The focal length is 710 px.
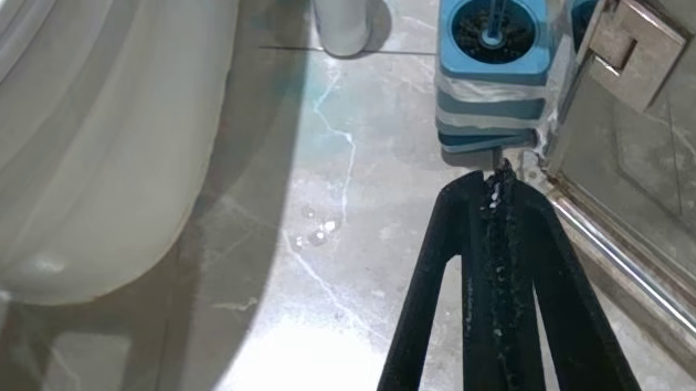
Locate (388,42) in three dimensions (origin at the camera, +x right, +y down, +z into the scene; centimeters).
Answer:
(4.4, -17.3, 81.5)

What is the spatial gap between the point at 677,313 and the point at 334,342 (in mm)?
315

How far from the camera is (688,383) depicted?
613 mm

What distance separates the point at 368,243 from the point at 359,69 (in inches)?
8.27

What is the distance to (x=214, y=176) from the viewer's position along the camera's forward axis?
2.493ft

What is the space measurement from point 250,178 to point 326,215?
93 millimetres

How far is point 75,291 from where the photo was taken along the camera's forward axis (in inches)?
26.85

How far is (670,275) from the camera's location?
61.4 centimetres

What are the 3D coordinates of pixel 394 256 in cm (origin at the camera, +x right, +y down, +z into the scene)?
(4.4, 6.0, 69.7)

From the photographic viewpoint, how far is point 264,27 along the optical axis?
841 mm

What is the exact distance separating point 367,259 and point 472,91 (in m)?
0.194

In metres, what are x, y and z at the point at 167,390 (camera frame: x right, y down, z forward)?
(-0.169, 0.181, 0.668)

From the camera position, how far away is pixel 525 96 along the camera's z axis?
0.629m

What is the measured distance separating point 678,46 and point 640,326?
0.295m

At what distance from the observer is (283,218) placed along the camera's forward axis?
0.731 m

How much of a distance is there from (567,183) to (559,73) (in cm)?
9.9

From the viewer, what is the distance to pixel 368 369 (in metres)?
0.644

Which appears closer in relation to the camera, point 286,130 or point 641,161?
point 641,161

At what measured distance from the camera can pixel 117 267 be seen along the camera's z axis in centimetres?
67.9
